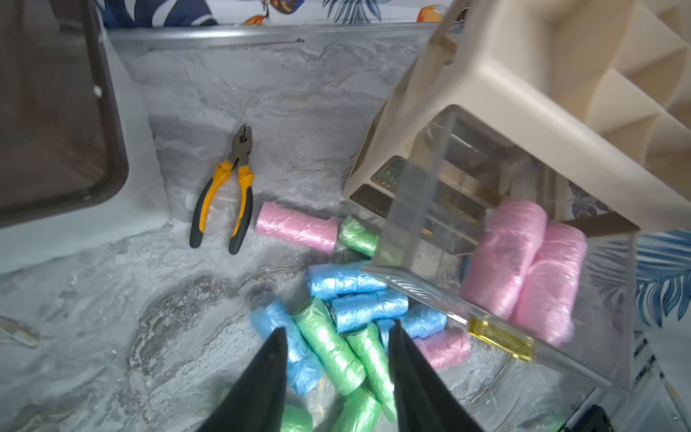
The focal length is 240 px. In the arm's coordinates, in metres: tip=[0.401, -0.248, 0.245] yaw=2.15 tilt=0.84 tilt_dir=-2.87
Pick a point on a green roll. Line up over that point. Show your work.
Green roll: pixel (344, 368)
Where the gripper would land: (283, 307)
Offset right in the image: about 0.073 m
Offset up in the image: about -0.062 m
Image right, in the arm's axes = (cos(yaw), sin(yaw)) = (cos(2.15), sin(2.15)) = (-0.547, 0.837)
Image up, in the arm's axes = (-sin(yaw), cos(yaw)) = (-0.837, -0.547)
Move = offset right * image right + offset up * image up = 0.073 * (-0.547, 0.837) + (-0.062) * (-0.837, -0.547) = (0.012, 0.095) m
Target = tip + move = (0.401, -0.248) + (0.012, 0.095) = (0.413, -0.153) m
Length of the move = sqrt(0.012^2 + 0.095^2) = 0.096 m
Lined up to begin with (within 0.02 m)? 0.096 >= 0.02, so no
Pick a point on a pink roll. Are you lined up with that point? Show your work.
Pink roll: pixel (505, 252)
Where the gripper would land: (283, 307)
Offset right in the image: about 0.150 m
Offset up in the image: about 0.044 m
Image right, in the arm's axes = (cos(yaw), sin(yaw)) = (cos(2.15), sin(2.15)) = (-0.547, 0.837)
Image up, in the arm's axes = (-sin(yaw), cos(yaw)) = (-0.837, -0.547)
Move = offset right * image right + offset up * image up = 0.150 * (-0.547, 0.837) + 0.044 * (-0.837, -0.547) = (-0.119, 0.101) m
Target = tip + move = (0.401, -0.248) + (-0.119, 0.101) = (0.282, -0.147) m
Length of the move = sqrt((-0.119)^2 + 0.101^2) = 0.156 m
Lined up (within 0.02 m)? 0.156 >= 0.02, so no
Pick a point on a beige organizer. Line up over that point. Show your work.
Beige organizer: pixel (572, 74)
Where the gripper would land: (283, 307)
Offset right in the image: about 0.180 m
Offset up in the image: about 0.163 m
Image right, in the arm's axes = (cos(yaw), sin(yaw)) = (cos(2.15), sin(2.15)) = (-0.547, 0.837)
Image up, in the arm's axes = (-sin(yaw), cos(yaw)) = (-0.837, -0.547)
Move = offset right * image right + offset up * image up = 0.180 * (-0.547, 0.837) + 0.163 * (-0.837, -0.547) = (-0.235, 0.061) m
Target = tip + move = (0.401, -0.248) + (-0.235, 0.061) = (0.166, -0.187) m
Length of the move = sqrt((-0.235)^2 + 0.061^2) = 0.243 m
Lined up to begin with (within 0.02 m)? 0.243 >= 0.02, so no
